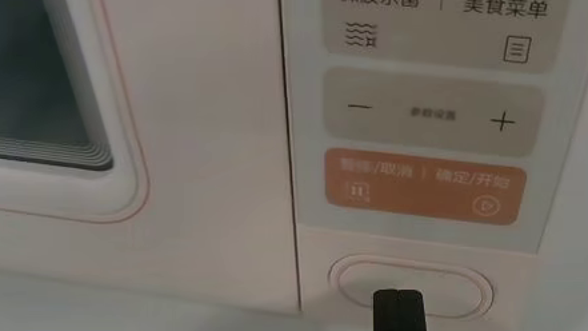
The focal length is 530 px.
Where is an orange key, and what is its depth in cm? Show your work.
Pixel: (424, 186)
Edges: (326, 175), (522, 197)
Apparent size = √((522 − 326)² + (197 − 175)²) = 197 px
Physical size ≈ 5.9 cm
Depth = focal length × physical size / apparent size = 530 × 5.9 / 197 = 15.9 cm
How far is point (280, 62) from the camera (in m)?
0.141
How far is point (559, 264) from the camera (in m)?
0.250
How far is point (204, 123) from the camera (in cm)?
15.7
